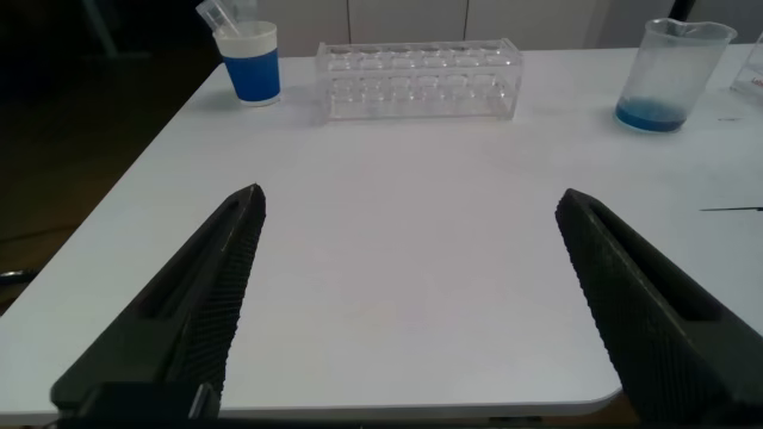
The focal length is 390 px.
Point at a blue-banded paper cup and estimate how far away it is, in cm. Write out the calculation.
Position in the image: (247, 51)
Edge pixels: (244, 23), (249, 105)
Size in the image = sqrt((249 - 244)^2 + (105 - 23)^2) = 82 px
True size ≈ 10.4 cm
Depth = focal length * true size / size in the image = 390 * 10.4 / 82 = 49.5 cm
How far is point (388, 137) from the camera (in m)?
0.44
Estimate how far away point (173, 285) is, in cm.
8.3
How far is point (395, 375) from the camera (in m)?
0.23
